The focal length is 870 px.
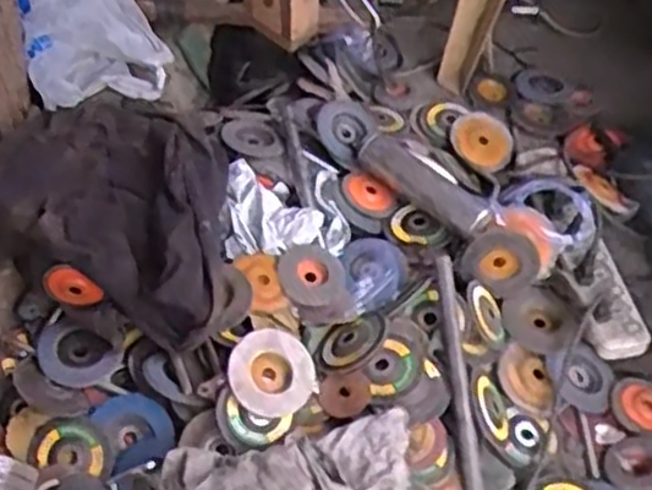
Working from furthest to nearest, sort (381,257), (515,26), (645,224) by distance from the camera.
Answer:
(515,26) → (645,224) → (381,257)

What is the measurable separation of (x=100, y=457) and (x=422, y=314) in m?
0.417

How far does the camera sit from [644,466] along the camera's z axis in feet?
3.497

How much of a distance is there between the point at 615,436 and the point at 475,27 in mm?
643

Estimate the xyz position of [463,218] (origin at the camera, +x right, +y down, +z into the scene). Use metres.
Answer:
(0.171, -0.033, 1.127)

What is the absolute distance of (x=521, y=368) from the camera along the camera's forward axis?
1.116 metres

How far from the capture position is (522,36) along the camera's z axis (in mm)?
1529

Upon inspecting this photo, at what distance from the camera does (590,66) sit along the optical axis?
5.031ft

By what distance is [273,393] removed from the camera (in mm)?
961

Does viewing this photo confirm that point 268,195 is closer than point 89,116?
No

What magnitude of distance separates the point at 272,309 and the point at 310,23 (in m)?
0.437

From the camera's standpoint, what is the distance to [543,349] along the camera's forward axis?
1128mm

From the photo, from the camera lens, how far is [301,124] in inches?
49.05

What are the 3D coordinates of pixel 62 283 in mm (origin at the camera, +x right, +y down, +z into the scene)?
(-300, 44, 971)

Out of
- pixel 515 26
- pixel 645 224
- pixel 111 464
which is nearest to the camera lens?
pixel 111 464

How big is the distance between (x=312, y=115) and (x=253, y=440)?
49.6 cm

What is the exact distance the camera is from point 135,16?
1289 mm

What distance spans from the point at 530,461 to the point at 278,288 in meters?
0.358

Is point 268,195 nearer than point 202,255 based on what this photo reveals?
No

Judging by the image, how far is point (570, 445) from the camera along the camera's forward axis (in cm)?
107.9

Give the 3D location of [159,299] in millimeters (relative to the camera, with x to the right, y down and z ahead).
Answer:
(-188, 61, 970)

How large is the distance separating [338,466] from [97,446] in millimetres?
268

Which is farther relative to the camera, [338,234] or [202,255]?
[338,234]
